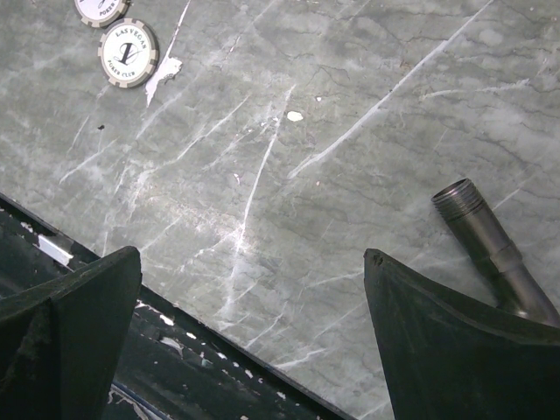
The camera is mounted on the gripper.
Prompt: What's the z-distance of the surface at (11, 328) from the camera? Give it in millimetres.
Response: 72mm

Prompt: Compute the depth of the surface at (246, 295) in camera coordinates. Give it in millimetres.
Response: 222mm

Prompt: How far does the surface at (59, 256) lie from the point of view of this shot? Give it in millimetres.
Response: 249mm

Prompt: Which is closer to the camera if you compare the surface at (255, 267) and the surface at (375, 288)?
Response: the surface at (375, 288)

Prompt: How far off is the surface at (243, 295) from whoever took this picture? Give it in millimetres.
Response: 222mm

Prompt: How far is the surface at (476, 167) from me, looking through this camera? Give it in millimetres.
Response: 187mm

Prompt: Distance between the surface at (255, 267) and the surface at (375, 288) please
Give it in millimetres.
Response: 97mm

